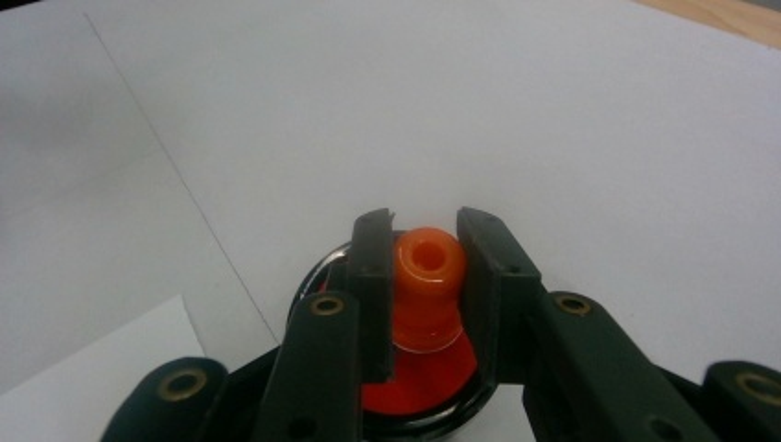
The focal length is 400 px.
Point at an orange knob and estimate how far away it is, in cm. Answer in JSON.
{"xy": [430, 258], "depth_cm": 9.6}
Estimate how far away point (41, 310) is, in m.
0.149
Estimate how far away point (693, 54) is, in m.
0.226
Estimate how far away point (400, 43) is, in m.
0.250
